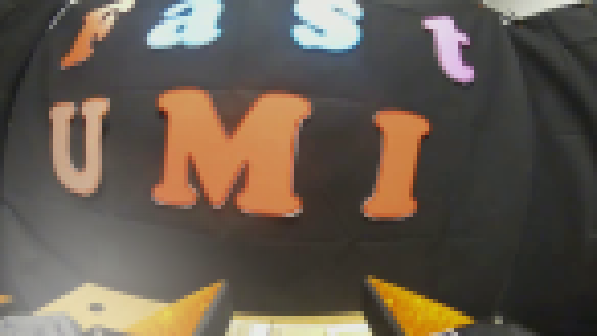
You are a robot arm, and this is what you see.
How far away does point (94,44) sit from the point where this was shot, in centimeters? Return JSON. {"value_cm": 50.3}
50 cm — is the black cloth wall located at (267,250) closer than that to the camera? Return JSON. {"value": false}
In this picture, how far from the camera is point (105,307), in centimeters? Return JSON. {"value_cm": 48.6}
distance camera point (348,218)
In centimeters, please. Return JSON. {"value_cm": 60.4}
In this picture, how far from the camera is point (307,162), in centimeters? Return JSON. {"value_cm": 57.9}
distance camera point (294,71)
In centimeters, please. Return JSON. {"value_cm": 56.0}
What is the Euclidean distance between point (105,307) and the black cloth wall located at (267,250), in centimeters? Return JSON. {"value_cm": 57.0}
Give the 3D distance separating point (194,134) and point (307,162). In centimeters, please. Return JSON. {"value_cm": 27.3}
